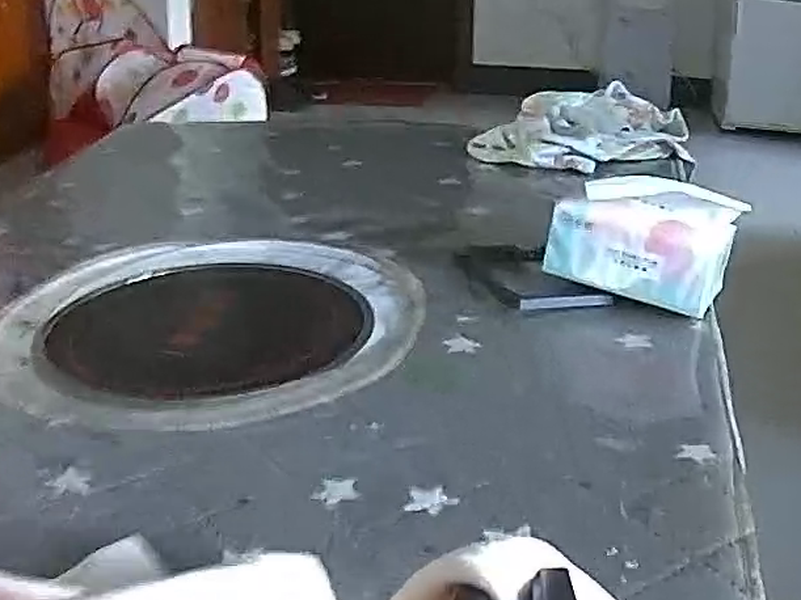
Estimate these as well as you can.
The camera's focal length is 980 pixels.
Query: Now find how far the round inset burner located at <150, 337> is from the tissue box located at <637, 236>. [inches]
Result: ~13.3 in
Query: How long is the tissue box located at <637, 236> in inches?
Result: ~4.8 in
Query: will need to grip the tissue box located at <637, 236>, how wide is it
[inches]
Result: ~3.4 in
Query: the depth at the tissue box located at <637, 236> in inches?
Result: ~25.7 in
